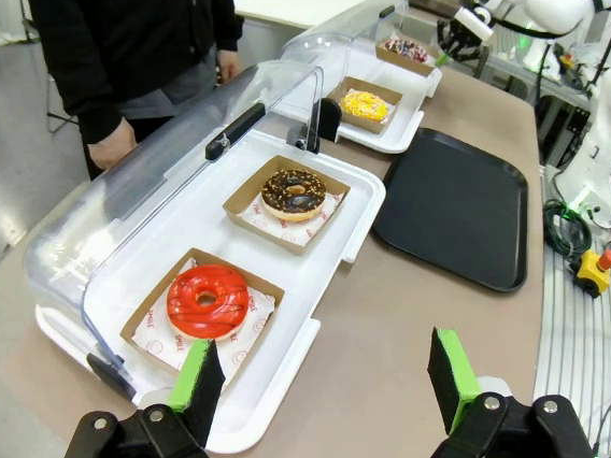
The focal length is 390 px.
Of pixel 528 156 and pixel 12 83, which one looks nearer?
pixel 528 156

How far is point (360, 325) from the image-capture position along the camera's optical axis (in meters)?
0.460

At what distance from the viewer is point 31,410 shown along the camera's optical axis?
327 mm

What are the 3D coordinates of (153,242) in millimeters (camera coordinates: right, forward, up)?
(-205, 498, -19)

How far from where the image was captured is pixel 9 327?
1.416ft

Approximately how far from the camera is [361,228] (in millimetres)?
534

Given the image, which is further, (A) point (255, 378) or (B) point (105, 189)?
(A) point (255, 378)

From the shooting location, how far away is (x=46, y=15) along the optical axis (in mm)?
431

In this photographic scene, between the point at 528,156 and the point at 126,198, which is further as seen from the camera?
the point at 528,156

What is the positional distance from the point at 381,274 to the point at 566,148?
182.8 cm

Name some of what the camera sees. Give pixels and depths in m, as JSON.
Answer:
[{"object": "red donut", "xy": [208, 298], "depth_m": 0.425}]

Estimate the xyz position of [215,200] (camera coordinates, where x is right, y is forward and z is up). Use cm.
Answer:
(-13.2, 56.1, 4.2)

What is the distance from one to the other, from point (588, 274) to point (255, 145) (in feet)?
2.466

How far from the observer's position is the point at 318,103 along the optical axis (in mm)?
569

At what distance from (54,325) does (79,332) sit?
38 mm

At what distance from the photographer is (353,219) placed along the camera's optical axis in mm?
565

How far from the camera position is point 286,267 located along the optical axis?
1.632 feet

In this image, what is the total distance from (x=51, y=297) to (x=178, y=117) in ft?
0.724
